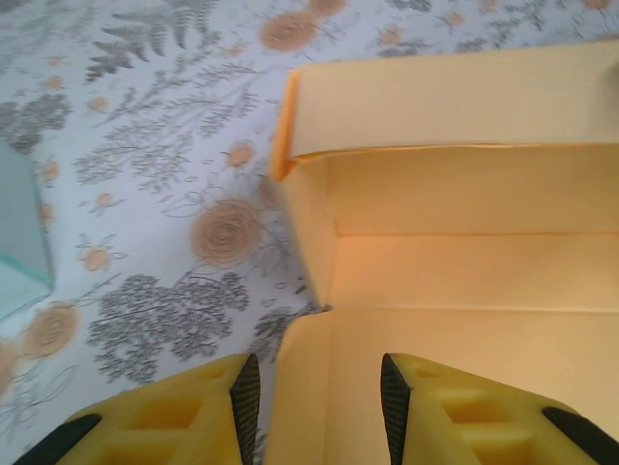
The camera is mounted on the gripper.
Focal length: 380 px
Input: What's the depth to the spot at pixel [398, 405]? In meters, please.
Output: Relative to the camera, the spot at pixel [398, 405] sits at a depth of 0.08 meters.
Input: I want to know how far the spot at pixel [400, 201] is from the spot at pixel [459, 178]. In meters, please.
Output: The straight-line distance between the spot at pixel [400, 201] and the spot at pixel [459, 178] is 0.03 meters.
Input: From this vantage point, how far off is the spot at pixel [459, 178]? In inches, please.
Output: In camera coordinates, the spot at pixel [459, 178] has a depth of 6 inches.
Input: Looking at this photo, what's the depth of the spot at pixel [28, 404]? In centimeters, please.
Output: The camera sees the spot at pixel [28, 404] at a depth of 18 centimeters.
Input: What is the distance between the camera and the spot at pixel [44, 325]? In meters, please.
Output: The camera is separated from the spot at pixel [44, 325] by 0.20 meters.
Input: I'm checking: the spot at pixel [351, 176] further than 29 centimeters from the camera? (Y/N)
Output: N.
